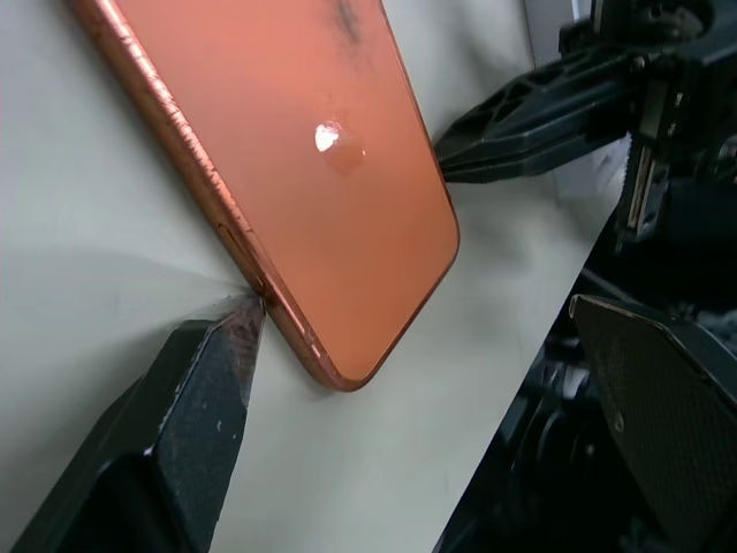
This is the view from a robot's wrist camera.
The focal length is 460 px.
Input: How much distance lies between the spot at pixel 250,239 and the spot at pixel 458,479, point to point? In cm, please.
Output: Around 12.8 cm
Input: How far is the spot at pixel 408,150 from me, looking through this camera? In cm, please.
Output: Around 12.8 cm
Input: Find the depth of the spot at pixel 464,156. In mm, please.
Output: Around 140 mm
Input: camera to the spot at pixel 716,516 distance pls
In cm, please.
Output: Around 6.3 cm
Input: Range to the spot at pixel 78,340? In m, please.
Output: Around 0.079 m
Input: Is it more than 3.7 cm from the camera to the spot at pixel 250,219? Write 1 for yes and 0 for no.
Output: 1
